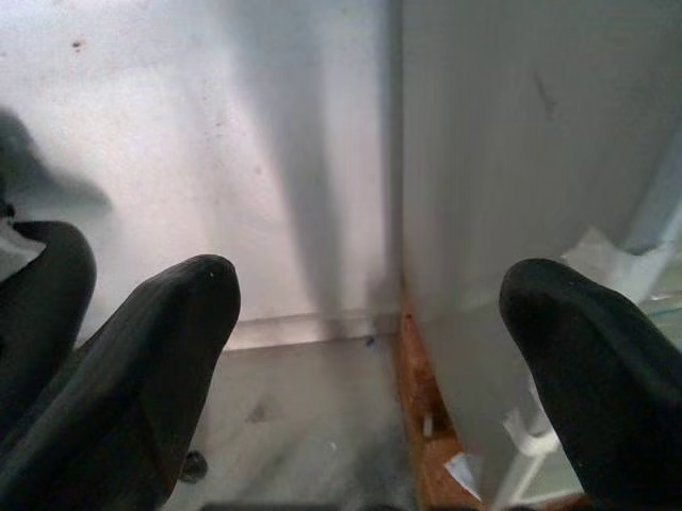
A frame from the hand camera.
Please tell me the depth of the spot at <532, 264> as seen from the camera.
approx. 3.8 in
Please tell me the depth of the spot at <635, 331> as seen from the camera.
approx. 2.6 in
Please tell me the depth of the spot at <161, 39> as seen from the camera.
approx. 19.9 in
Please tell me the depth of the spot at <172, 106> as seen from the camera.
approx. 22.2 in
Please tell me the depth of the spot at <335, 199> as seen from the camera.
approx. 27.2 in
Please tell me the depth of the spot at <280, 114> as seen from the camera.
approx. 23.0 in
